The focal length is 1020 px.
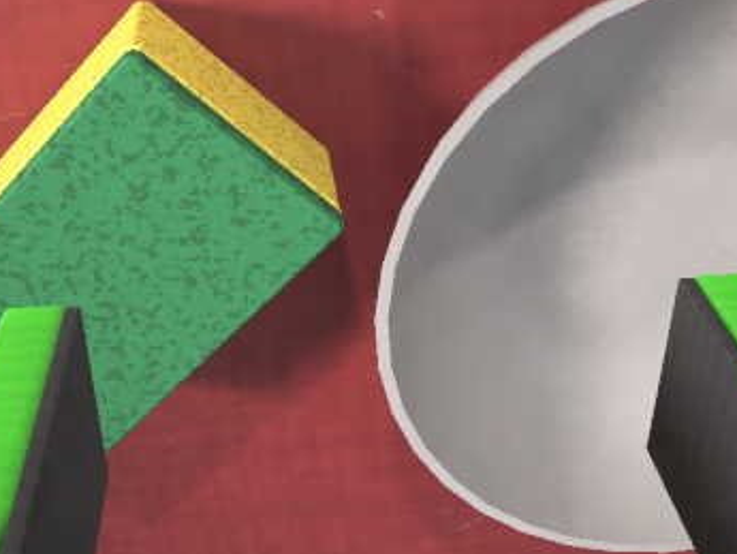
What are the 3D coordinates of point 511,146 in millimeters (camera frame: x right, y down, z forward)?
(36, -33, 260)

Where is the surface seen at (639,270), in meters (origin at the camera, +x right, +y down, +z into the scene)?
(0.075, -0.002, 0.292)

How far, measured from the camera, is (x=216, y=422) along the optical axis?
30.8 cm

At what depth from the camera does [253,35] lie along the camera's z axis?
0.245 m

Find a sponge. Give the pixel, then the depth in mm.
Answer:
[127, 223], 223 mm

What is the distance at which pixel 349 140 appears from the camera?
0.863 ft

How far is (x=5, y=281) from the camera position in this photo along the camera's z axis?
0.227 m

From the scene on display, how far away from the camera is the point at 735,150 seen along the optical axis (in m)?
0.275

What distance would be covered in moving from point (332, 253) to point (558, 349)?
0.237 ft

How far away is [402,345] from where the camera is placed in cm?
25.6

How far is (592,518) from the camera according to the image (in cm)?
29.1

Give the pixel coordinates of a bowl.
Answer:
[661, 185]

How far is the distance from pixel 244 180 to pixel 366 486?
142mm

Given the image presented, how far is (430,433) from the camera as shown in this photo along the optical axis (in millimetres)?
266

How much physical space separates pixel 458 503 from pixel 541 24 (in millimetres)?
160
